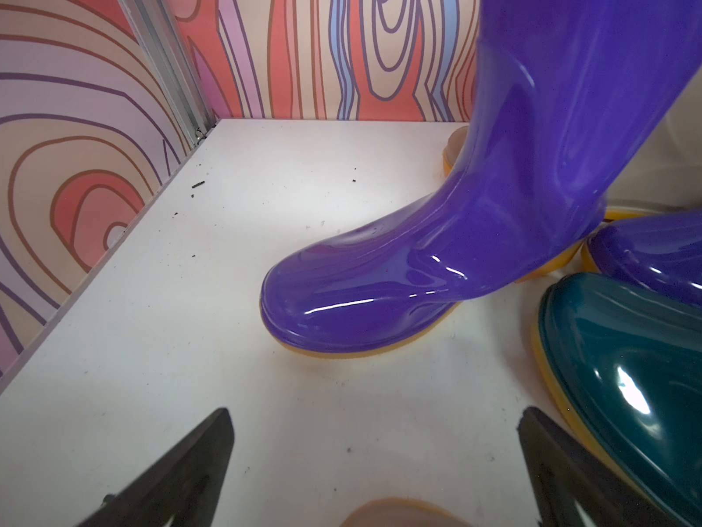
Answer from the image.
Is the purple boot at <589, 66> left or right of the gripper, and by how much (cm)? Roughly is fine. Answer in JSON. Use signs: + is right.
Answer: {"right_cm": 7}
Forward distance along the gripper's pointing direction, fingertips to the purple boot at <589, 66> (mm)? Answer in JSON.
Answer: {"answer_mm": 45}
